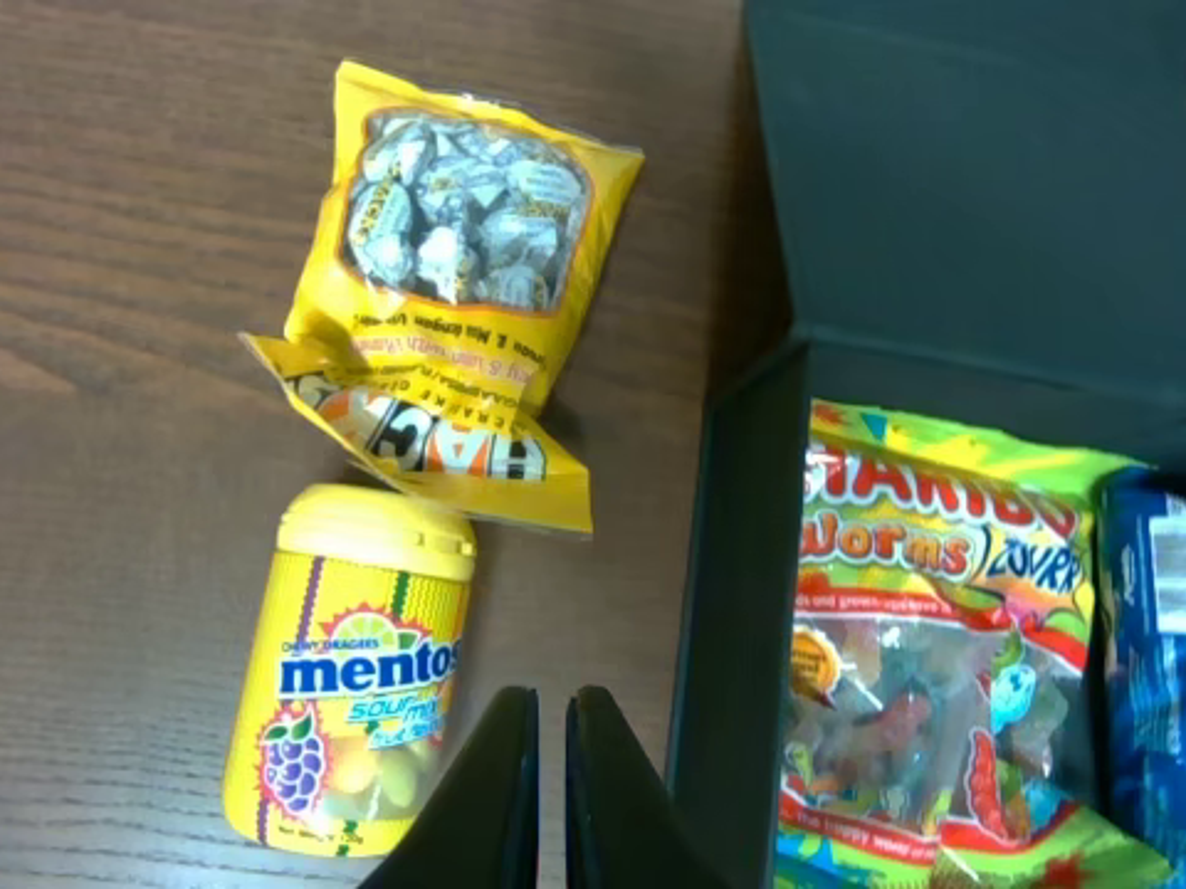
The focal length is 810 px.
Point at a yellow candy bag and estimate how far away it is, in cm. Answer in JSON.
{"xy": [473, 206], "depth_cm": 25.5}
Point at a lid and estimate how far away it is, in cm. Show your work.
Position in the image: (369, 527)
Edges: (284, 512), (474, 545)
Apparent span = √((474 − 284)² + (545 − 512)²) = 193 px
Physical span ≈ 5.2 cm
Depth = focal length × physical span / apparent span = 810 × 5.2 / 193 = 21.8 cm
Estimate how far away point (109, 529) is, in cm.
25.7
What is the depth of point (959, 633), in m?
0.24
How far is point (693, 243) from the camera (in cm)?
29.7
